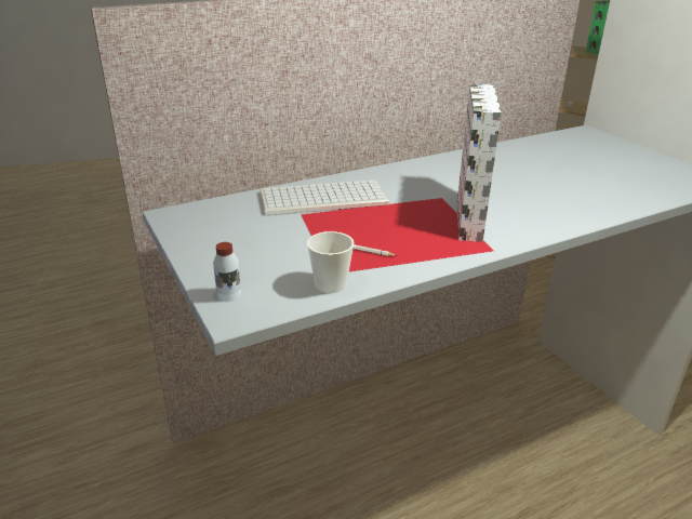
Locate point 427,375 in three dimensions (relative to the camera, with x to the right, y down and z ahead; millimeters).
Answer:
(310, 442, 2346)

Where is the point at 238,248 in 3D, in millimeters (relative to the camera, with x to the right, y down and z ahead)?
(-231, -24, 1323)

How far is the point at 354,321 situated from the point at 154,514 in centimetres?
87.6

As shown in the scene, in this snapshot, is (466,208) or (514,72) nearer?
(466,208)

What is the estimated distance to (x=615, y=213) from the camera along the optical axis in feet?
4.877

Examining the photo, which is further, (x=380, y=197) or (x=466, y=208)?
(x=380, y=197)

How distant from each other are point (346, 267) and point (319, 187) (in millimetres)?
450

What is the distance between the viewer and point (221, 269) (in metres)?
1.115

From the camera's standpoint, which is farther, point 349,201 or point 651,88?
point 651,88

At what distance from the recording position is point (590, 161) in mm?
1777

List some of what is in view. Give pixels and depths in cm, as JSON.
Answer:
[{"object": "box", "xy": [477, 161], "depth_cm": 126.3}, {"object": "bottle", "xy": [226, 273], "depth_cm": 111.8}, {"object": "keyboard", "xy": [322, 197], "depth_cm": 150.7}, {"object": "cup", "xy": [330, 265], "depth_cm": 113.4}]

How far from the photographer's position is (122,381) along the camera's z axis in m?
2.303

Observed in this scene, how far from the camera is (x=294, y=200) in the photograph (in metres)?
1.489

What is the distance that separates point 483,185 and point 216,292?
58.7 cm

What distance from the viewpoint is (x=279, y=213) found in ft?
4.789

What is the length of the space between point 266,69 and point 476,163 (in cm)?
65.7

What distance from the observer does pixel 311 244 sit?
1.175 metres

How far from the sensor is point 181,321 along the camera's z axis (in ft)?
6.039
